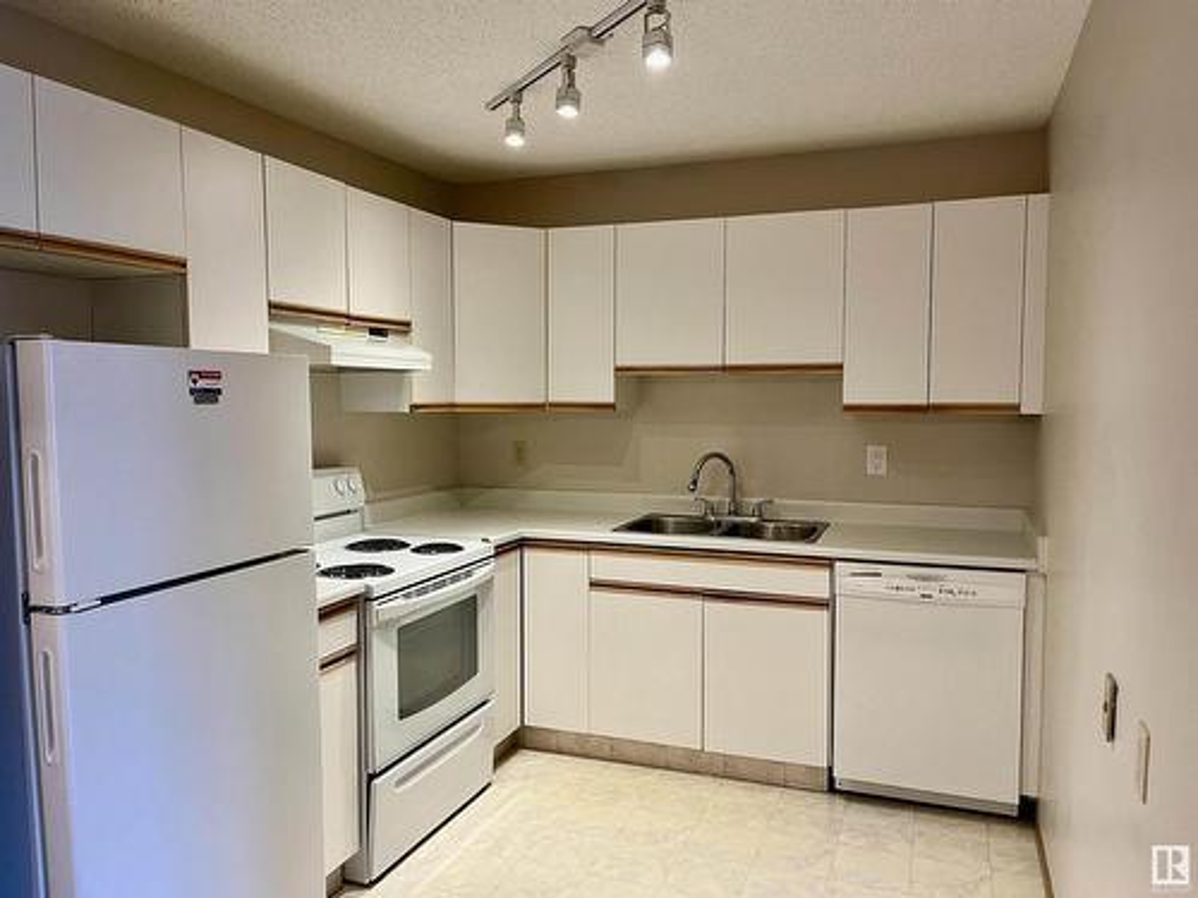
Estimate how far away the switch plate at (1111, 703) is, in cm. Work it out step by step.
Edges: (1111, 673), (1107, 742)
True size ≈ 13.5 cm
Size in the image = √((1111 - 1107)² + (742 - 673)²) = 69 px
Focal length ≈ 870 px
Depth = focal length × true size / size in the image = 870 × 13.5 / 69 = 170.2 cm
